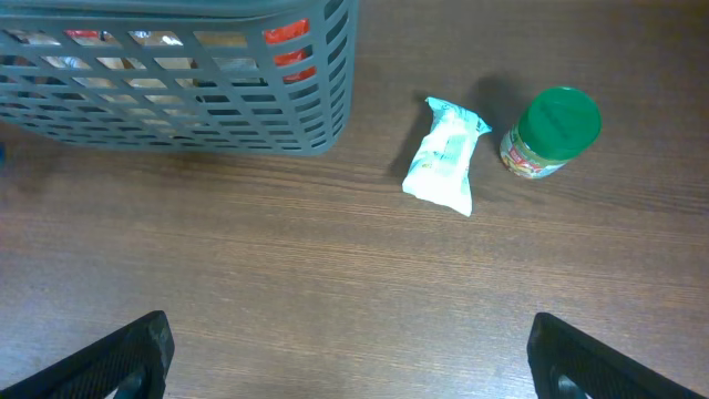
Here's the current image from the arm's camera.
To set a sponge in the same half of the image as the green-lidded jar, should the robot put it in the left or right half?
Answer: right
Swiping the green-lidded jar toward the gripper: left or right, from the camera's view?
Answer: left
